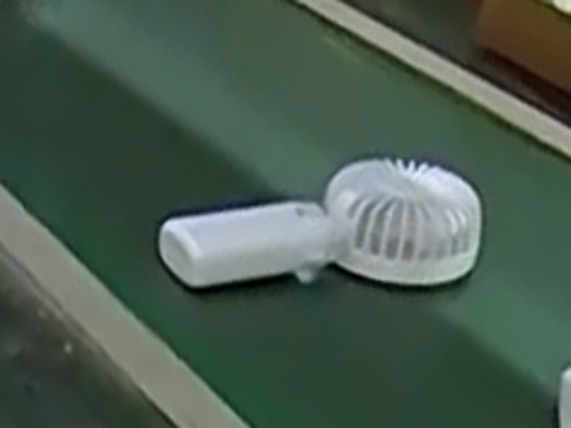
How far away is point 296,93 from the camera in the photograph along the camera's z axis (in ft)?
4.145

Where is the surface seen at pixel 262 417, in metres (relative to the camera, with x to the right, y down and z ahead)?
(-0.012, 0.108, 0.842)

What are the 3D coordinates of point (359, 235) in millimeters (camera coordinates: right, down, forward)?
(39, 12, 856)

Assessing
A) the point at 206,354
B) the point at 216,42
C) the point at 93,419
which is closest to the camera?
the point at 93,419

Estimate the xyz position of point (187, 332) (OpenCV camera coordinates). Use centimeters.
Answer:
(-5.2, 6.2, 83.2)

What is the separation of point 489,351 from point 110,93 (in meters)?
0.410

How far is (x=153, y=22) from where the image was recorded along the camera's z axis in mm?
1275

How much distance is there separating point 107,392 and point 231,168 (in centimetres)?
47.2

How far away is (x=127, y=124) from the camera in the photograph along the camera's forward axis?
112.4cm

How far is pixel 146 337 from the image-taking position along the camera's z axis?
2.354 feet

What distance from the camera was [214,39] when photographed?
4.199 feet

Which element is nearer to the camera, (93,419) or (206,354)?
(93,419)

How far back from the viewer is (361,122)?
49.26 inches

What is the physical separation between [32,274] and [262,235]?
0.406 feet

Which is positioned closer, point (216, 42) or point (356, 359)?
point (356, 359)

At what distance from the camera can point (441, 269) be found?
0.869 metres

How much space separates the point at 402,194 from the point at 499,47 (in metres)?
0.409

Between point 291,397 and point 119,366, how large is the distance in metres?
0.169

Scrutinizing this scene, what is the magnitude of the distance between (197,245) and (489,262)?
0.186 metres

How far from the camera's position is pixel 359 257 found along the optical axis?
2.799 ft

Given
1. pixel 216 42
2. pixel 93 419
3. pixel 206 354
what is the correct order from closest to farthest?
pixel 93 419
pixel 206 354
pixel 216 42

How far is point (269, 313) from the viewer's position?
0.853 m

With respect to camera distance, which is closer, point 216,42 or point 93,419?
point 93,419
